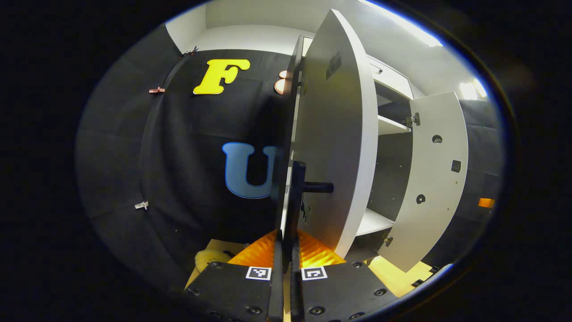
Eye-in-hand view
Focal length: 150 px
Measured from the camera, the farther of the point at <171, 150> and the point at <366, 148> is the point at <171, 150>.
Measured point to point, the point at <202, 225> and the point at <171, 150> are twenty-nine centimetres apart.
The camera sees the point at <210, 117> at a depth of thirty-four centimetres.
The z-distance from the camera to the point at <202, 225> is thirty-seven centimetres.
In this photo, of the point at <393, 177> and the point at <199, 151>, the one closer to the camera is the point at <393, 177>.
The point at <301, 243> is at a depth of nine centimetres.
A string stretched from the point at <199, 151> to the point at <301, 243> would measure thirty-seven centimetres.
